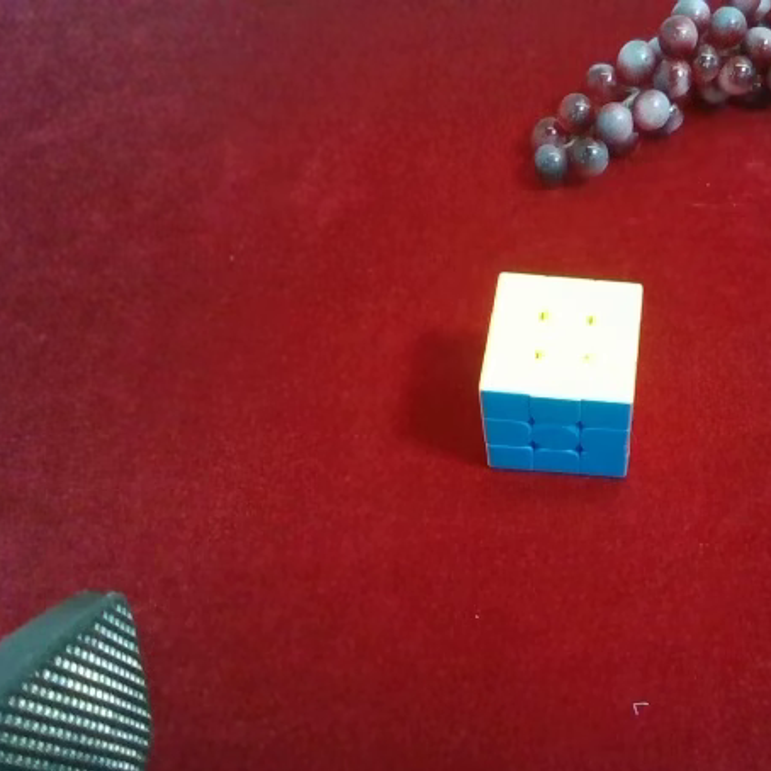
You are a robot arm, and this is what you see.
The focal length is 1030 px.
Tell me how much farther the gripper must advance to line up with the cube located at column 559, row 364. approx. 251 mm
